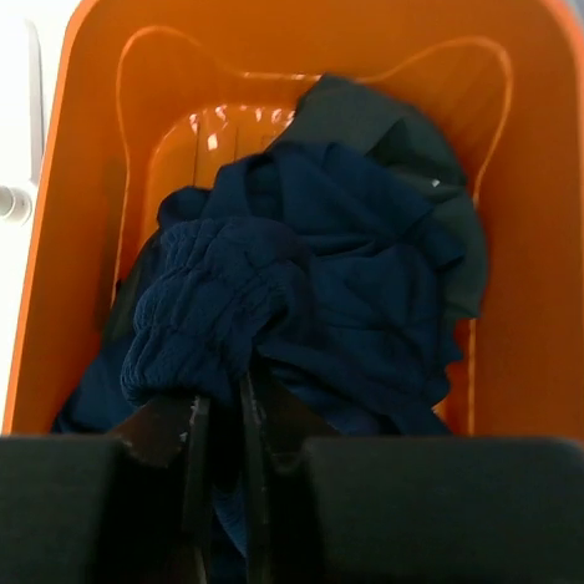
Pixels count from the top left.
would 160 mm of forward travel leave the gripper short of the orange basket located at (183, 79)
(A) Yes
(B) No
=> A
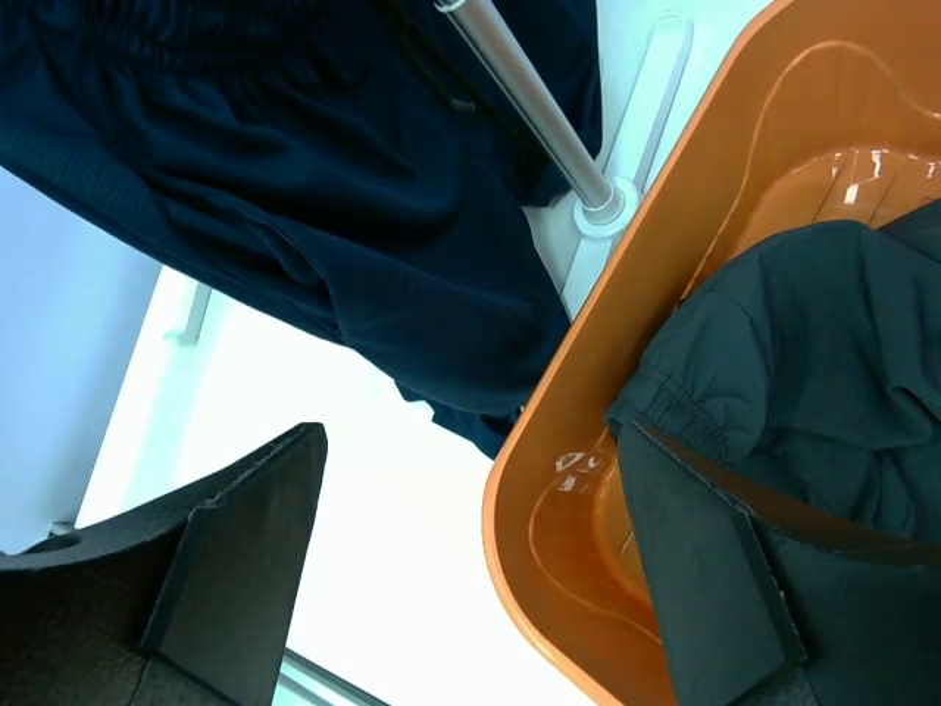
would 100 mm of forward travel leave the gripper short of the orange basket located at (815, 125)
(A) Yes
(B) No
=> A
